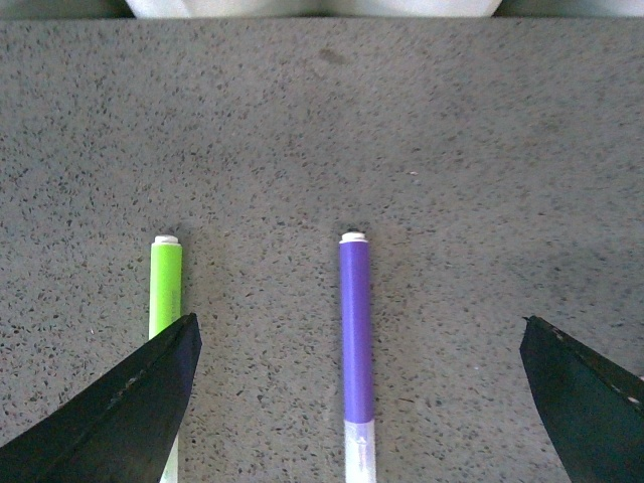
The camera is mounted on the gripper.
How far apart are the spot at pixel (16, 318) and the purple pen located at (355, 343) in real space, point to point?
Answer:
~17.5 centimeters
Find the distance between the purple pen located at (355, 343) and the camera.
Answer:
~20.3 centimeters
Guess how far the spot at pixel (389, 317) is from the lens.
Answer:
~21.8 centimeters
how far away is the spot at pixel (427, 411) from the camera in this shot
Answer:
~21.0 centimeters
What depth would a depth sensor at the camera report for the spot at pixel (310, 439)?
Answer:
~20.4 centimeters
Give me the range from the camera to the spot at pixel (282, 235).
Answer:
~22.1 centimeters
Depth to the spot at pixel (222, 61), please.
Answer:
~23.6 centimeters
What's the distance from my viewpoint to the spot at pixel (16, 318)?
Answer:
~20.5 centimeters
